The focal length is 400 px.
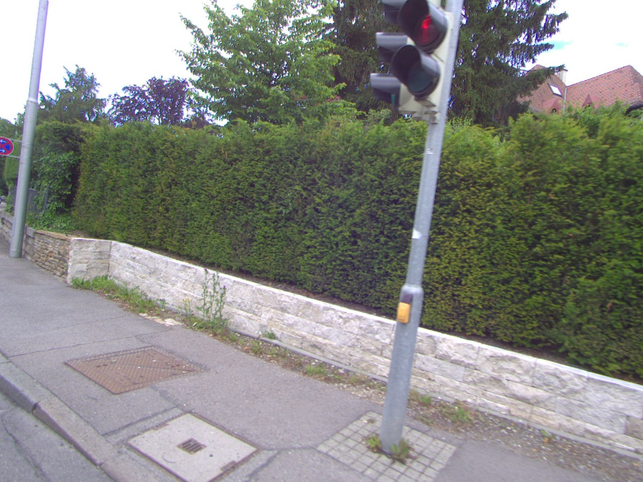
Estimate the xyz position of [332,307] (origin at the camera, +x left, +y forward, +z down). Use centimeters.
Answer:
(-14, 477, 78)

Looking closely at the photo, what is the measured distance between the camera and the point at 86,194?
365 inches

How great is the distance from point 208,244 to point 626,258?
557 cm

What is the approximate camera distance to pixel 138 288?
7.20 metres

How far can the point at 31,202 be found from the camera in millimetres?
11196

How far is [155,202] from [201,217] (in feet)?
5.07

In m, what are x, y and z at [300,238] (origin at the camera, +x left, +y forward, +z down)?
(0.29, 5.47, -0.03)

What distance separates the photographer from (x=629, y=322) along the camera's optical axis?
11.1 feet

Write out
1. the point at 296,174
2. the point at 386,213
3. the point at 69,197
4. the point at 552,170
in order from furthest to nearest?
the point at 69,197
the point at 296,174
the point at 386,213
the point at 552,170

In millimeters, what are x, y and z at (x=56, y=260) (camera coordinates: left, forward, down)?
(5384, 8312, 392)

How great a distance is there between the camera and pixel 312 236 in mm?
5358

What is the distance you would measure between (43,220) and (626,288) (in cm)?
1103

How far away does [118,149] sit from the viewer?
8.70m

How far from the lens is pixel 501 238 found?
13.4ft

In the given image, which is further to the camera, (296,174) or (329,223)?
(296,174)

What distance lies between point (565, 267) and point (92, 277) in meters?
8.09

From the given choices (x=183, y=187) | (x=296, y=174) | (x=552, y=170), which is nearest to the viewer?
(x=552, y=170)

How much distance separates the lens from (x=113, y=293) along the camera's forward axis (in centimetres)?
730

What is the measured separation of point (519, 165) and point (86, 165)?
372 inches

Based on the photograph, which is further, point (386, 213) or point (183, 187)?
point (183, 187)

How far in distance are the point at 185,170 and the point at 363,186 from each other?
3.81 meters

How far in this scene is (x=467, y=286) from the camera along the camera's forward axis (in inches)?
166

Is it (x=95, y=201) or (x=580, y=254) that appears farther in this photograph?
(x=95, y=201)
